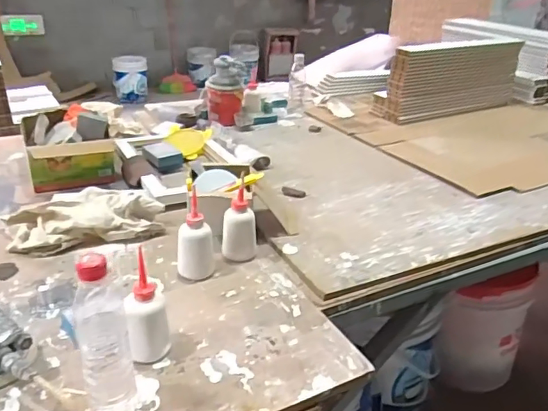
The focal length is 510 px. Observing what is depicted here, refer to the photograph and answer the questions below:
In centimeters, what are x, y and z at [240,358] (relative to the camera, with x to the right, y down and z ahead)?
(-4.8, 21.9, 73.2)

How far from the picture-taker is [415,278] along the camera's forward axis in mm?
982

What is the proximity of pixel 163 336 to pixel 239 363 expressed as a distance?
0.375 ft

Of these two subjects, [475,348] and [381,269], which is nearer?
[381,269]

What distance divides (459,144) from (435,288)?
2.440 ft

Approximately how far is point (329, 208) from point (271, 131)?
1.600ft

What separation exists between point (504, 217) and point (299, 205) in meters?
0.465

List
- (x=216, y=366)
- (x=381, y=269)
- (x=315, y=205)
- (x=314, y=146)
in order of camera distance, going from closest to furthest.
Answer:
(x=216, y=366) < (x=381, y=269) < (x=315, y=205) < (x=314, y=146)

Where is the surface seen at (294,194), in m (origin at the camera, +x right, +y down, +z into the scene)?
(0.049, -0.025, 1.206)

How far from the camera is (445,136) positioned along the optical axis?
1.653 metres

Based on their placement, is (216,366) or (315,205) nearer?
(216,366)

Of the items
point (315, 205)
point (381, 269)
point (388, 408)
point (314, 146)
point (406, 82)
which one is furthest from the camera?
point (406, 82)

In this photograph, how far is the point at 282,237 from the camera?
1025 mm

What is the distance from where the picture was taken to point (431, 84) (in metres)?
1.663

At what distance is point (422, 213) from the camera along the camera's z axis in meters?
1.154

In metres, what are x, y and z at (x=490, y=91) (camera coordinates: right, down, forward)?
(0.794, -0.418, 1.878)

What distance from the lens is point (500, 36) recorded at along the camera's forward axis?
2.011 m

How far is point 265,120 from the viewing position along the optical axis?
160.0 cm

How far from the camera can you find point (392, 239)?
1040 mm

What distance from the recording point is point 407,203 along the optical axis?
3.930 ft

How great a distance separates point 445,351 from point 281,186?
0.668 meters

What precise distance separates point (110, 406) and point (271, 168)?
814mm

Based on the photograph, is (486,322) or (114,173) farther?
(486,322)
